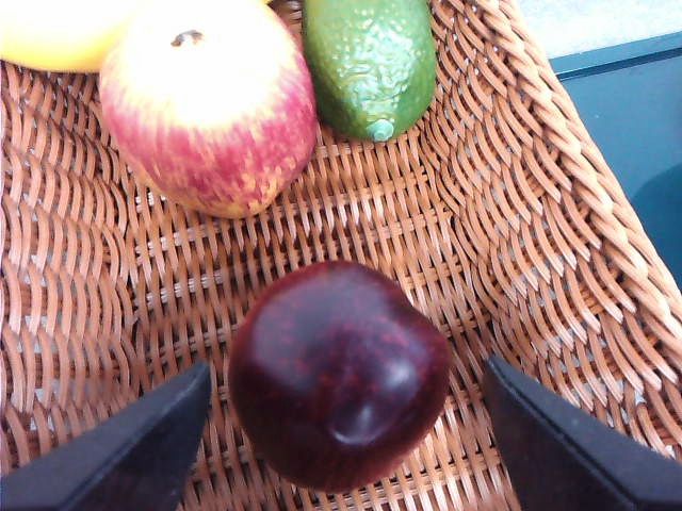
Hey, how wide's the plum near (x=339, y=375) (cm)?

5.6 centimeters

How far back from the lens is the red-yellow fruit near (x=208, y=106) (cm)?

14.2 centimeters

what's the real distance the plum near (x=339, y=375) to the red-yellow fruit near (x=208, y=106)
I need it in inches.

3.4 inches

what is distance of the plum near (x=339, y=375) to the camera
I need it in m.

0.115 meters

